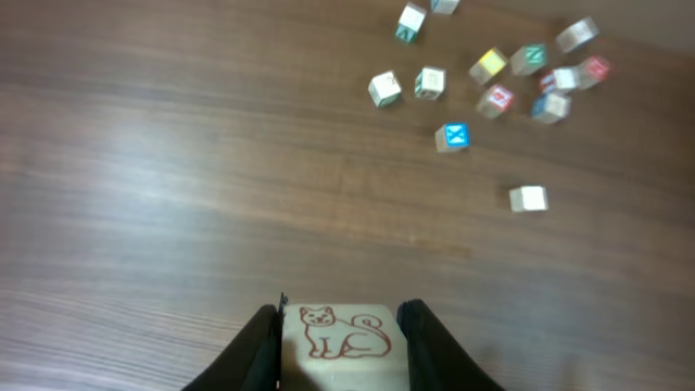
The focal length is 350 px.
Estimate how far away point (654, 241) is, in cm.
51.1
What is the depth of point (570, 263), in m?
0.485
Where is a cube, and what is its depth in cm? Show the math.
Position in the image: (384, 87)
Opposite edges: (377, 75), (391, 102)
Size in the image = √((391 − 377)² + (102 − 75)²) = 30 px
Real size ≈ 3.9 cm
Distance = focal length × real size / size in the image = 350 × 3.9 / 30 = 45.5 cm
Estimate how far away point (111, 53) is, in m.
0.439
